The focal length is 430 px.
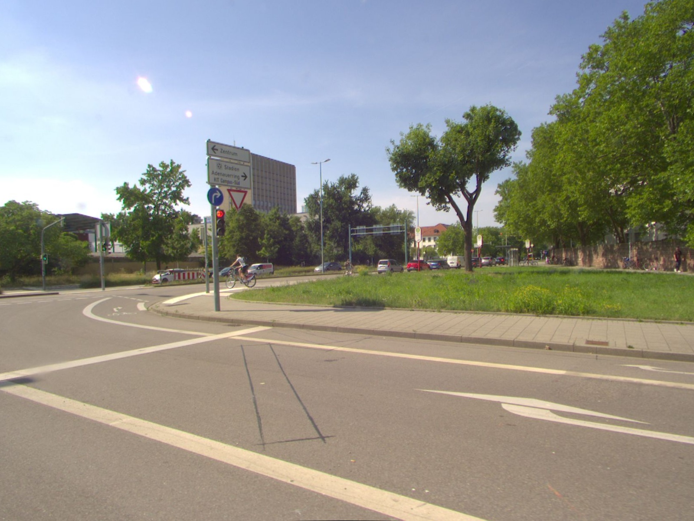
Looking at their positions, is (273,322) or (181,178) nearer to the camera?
(273,322)

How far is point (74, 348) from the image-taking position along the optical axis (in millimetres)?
8322

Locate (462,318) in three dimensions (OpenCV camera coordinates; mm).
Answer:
(2934, 1405, 10813)

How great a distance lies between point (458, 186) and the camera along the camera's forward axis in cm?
2783

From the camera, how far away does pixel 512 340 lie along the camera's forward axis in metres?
8.08

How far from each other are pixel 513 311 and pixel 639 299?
14.2 feet

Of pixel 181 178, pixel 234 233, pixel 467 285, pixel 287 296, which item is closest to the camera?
pixel 287 296

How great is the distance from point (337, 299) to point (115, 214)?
48815 mm

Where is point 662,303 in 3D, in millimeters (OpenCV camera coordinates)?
(8289, 1078, 11223)

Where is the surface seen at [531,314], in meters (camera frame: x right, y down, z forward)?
(4.57, 1.30, 10.55)

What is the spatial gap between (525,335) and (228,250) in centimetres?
6696

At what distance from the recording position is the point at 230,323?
1184cm

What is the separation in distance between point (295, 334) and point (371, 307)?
3728 millimetres

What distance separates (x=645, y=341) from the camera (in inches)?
305

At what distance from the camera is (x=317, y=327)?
10433 mm

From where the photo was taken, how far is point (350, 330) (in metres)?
9.91

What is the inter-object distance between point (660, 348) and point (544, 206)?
3877 cm

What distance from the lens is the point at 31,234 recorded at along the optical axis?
40.3 metres

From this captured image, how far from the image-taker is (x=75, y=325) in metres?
11.6

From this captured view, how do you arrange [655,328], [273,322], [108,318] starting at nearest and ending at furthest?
1. [655,328]
2. [273,322]
3. [108,318]

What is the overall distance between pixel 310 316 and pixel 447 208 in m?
17.9

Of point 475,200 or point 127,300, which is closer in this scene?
point 127,300

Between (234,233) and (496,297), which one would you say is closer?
(496,297)
